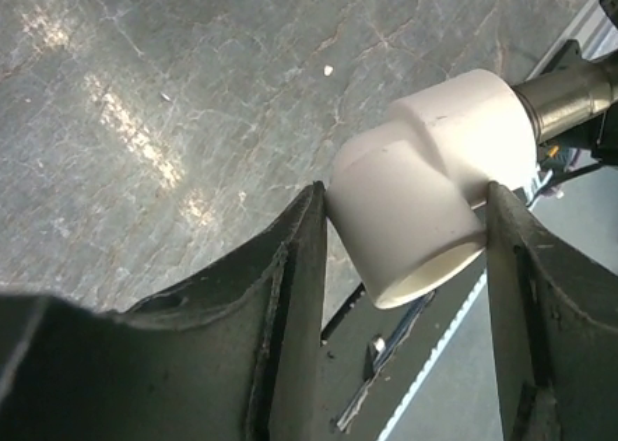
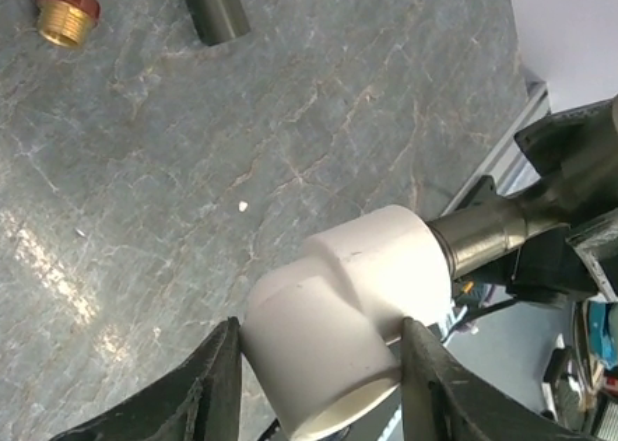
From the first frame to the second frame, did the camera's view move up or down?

Up

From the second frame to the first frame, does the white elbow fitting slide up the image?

Yes

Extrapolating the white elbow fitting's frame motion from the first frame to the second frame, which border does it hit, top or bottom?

Bottom

